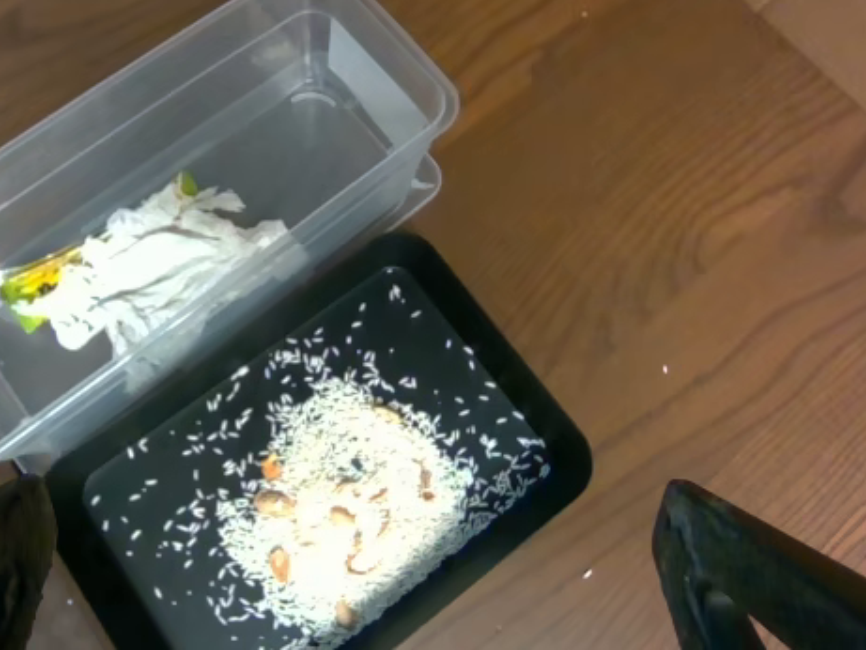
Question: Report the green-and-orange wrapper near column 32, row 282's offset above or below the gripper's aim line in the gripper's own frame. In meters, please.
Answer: down by 0.067 meters

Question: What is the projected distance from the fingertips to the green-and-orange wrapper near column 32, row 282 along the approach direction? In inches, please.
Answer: 10.6 inches

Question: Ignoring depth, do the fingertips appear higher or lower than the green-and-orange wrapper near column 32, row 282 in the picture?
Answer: lower

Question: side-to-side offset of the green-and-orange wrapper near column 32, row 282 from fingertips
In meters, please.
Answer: left by 0.192 meters

